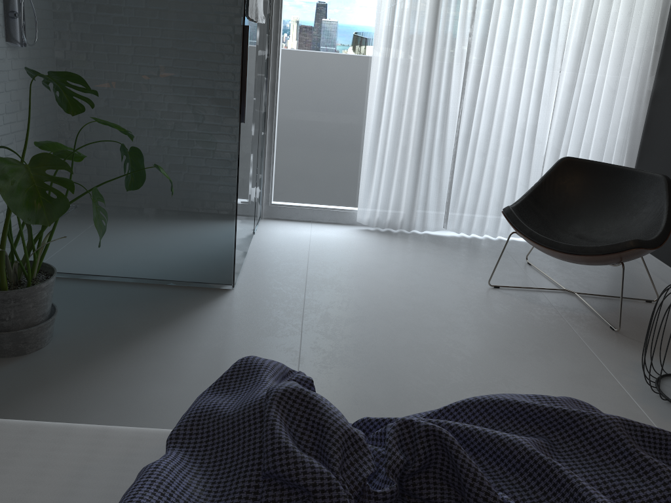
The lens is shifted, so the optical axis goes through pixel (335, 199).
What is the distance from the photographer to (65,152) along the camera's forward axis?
7.84 feet

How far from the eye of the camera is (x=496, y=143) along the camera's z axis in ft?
12.6

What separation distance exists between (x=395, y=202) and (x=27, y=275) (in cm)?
239

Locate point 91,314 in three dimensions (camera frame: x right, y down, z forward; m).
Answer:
(-1.07, 0.50, 2.53)

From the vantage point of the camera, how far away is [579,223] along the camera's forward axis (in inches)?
129

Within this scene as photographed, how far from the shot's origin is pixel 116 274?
2.87 m

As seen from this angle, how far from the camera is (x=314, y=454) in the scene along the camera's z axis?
913 millimetres

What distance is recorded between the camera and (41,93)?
2629 mm

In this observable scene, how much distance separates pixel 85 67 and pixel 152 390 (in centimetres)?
147

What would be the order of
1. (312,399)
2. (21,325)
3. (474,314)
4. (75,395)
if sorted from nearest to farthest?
(312,399) → (75,395) → (21,325) → (474,314)

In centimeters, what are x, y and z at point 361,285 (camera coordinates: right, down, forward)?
(14, 45, 307)

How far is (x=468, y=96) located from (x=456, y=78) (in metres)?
0.15

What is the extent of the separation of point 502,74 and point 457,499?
3.25 m

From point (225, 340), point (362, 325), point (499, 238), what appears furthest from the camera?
point (499, 238)

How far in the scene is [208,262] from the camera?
2855 millimetres

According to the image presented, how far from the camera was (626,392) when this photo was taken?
7.45 ft

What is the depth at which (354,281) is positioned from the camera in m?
3.11

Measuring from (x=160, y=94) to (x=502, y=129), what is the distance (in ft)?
7.46

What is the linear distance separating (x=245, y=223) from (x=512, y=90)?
77.3 inches

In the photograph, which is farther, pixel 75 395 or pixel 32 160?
pixel 75 395

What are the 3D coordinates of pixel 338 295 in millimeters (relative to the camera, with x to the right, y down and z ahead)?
(15, 481, 2926)

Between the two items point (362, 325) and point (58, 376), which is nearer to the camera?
point (58, 376)
